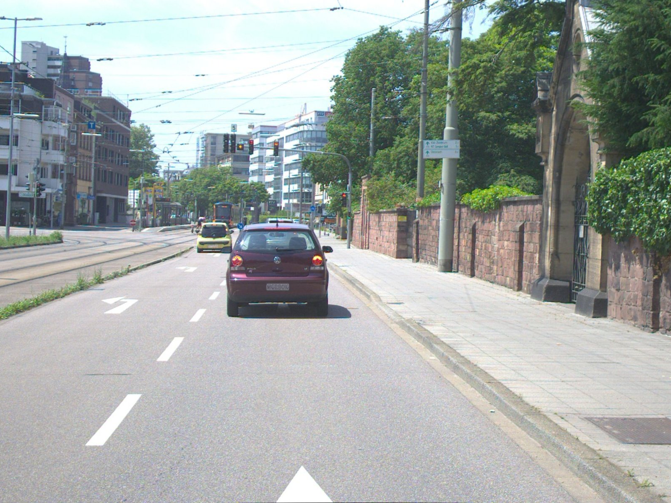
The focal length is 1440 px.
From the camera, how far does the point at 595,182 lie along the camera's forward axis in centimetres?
2561

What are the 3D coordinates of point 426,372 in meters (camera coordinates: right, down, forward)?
(0.90, 1.19, 14.24)

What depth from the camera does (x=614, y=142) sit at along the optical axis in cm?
2171

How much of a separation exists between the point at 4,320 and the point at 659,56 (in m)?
10.00

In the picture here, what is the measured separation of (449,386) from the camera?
13.1 m

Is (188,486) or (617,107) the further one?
(617,107)

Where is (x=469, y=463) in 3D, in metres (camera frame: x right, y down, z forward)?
(0.84, 1.31, 8.96)

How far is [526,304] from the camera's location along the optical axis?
24647 millimetres

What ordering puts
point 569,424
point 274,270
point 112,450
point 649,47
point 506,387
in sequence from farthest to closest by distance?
point 274,270 → point 649,47 → point 506,387 → point 569,424 → point 112,450

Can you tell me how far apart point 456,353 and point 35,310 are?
32.4 feet

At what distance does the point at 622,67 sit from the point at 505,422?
10005 mm

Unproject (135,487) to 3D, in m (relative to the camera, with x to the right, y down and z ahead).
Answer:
(-1.14, 1.33, 8.18)

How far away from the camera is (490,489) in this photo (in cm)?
807

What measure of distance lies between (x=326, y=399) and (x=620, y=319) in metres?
9.87

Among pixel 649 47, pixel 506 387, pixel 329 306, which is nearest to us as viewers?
pixel 506 387

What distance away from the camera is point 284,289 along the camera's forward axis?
71.1 ft

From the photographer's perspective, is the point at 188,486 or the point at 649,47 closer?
the point at 188,486

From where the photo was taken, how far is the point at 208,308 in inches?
932

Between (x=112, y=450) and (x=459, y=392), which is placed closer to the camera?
(x=112, y=450)

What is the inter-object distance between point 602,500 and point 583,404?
3474 millimetres

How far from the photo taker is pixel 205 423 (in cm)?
1064

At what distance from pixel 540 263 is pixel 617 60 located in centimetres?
837

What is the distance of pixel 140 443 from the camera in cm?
985
